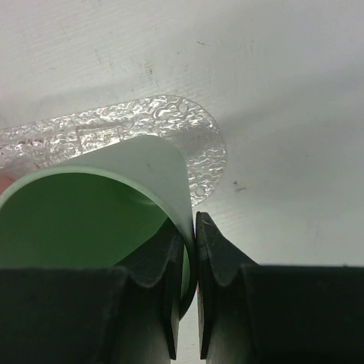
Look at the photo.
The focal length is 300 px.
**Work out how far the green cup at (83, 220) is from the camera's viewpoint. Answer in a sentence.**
Looking through the camera, the green cup at (83, 220) is about 6.9 inches away.

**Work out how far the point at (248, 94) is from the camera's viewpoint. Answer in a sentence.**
Looking through the camera, the point at (248, 94) is about 10.8 inches away.

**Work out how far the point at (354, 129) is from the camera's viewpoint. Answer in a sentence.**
Looking through the camera, the point at (354, 129) is about 10.5 inches away.

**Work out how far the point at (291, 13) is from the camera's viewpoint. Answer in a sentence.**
Looking through the camera, the point at (291, 13) is about 10.0 inches away.

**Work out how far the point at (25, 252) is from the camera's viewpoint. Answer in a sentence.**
Looking through the camera, the point at (25, 252) is about 5.5 inches away.

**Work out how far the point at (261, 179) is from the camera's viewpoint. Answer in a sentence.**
Looking through the camera, the point at (261, 179) is about 11.4 inches away.

